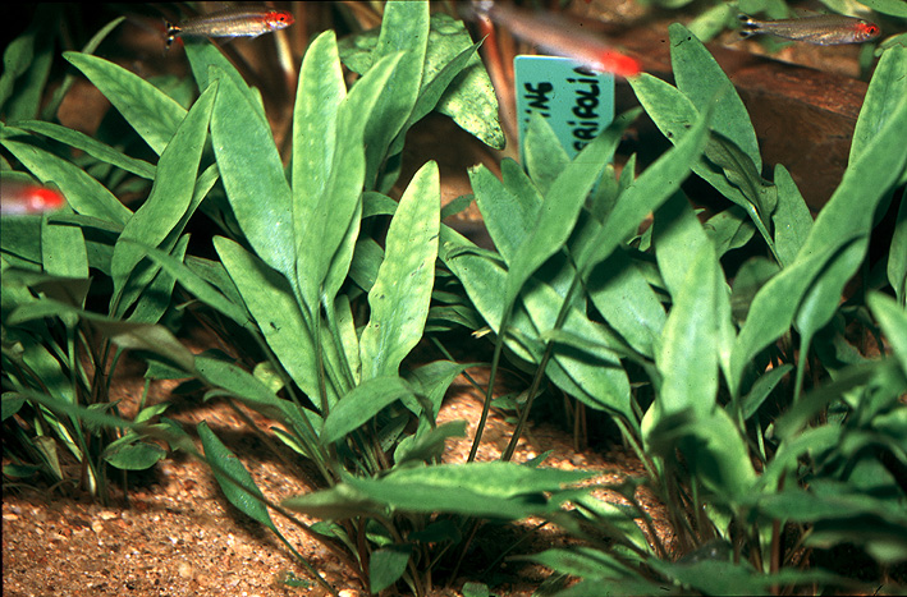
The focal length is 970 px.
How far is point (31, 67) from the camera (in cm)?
39.5
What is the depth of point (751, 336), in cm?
23.2
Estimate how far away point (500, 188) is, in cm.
27.4
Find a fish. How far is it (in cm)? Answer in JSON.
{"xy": [814, 28], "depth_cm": 33.0}
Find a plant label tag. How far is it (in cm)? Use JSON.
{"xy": [563, 99], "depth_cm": 33.4}
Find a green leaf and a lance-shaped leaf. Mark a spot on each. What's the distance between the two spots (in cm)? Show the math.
Green leaf: pixel (315, 146), depth ≈ 26.8 cm
Lance-shaped leaf: pixel (164, 193), depth ≈ 27.6 cm
Offset in the image plane ≈ 4.6 cm
Depth offset = 27.6 - 26.8 = 0.8 cm
Straight-line distance = √(offset in the image plane² + depth offset²) = √(4.6² + 0.8²) = 4.7 cm
